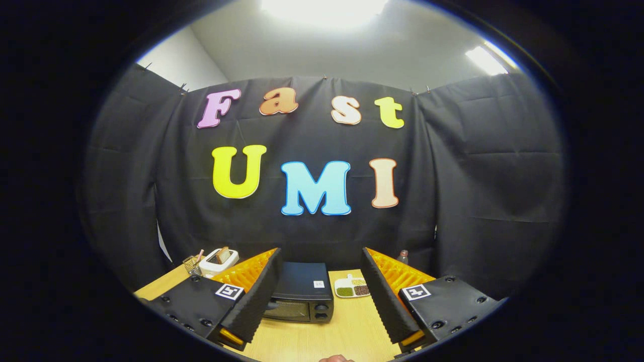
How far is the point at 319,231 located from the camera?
2.579ft

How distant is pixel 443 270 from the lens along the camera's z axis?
0.606m

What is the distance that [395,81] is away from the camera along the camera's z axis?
96.3 centimetres

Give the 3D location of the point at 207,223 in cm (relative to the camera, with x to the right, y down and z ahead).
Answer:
(-66.0, 25.1, 68.9)

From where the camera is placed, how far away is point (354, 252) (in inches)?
31.56

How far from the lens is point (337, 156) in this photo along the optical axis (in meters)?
0.827

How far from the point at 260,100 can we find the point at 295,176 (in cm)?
59.2

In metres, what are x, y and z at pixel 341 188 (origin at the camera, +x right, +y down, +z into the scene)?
(0.076, 0.028, 0.815)

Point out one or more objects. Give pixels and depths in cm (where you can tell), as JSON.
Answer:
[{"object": "small wire basket", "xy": [191, 264]}, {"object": "small white plate", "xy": [352, 287], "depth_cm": 54.1}, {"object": "small bottle", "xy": [403, 256], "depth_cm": 54.5}, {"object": "white pop-up toaster", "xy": [220, 260], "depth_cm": 41.4}, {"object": "black toaster oven", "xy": [302, 292], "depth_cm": 31.0}, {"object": "wooden table", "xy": [346, 332]}]

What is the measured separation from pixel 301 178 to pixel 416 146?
0.720 meters

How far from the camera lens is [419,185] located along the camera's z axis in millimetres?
837

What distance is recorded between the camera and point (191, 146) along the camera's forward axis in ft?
2.287

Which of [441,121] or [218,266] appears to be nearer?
[218,266]

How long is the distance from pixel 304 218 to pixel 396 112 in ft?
3.097

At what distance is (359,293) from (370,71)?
1.607 metres

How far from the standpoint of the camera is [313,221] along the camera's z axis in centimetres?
78.5

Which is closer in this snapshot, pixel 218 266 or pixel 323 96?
pixel 218 266

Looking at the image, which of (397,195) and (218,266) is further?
(397,195)
